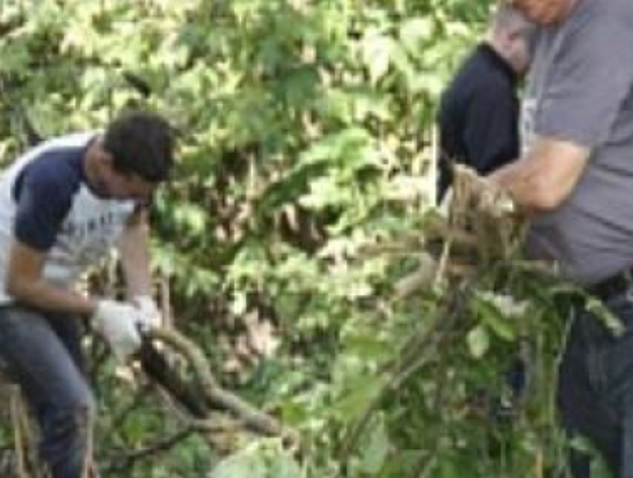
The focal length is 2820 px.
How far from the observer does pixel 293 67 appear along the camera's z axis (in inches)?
421

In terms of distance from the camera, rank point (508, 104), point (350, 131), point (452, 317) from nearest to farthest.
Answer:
point (452, 317)
point (508, 104)
point (350, 131)

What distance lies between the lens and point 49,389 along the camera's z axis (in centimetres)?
794

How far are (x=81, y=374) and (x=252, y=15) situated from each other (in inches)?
114

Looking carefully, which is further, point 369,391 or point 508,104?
point 508,104

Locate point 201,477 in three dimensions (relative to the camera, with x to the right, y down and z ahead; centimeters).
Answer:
(-31, 64, 756)

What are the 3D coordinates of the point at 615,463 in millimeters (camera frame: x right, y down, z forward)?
(579, 435, 5454)

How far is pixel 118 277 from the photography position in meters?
10.3

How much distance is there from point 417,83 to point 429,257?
514 cm

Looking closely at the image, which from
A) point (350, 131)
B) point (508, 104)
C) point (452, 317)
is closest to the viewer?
point (452, 317)

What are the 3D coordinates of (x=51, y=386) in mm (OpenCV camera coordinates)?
(-746, 414, 7940)

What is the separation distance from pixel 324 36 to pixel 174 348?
361 centimetres

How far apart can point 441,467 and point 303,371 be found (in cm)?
417

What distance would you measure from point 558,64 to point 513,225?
1.01 feet

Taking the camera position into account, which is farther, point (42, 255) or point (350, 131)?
point (350, 131)

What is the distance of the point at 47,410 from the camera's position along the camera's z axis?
7.98m

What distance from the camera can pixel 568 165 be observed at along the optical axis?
5088mm

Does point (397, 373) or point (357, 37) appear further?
point (357, 37)

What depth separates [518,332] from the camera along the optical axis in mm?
5340

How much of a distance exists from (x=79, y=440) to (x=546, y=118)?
309 centimetres

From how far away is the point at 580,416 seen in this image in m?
5.48

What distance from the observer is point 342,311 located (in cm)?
1044

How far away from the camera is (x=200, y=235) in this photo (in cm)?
1122
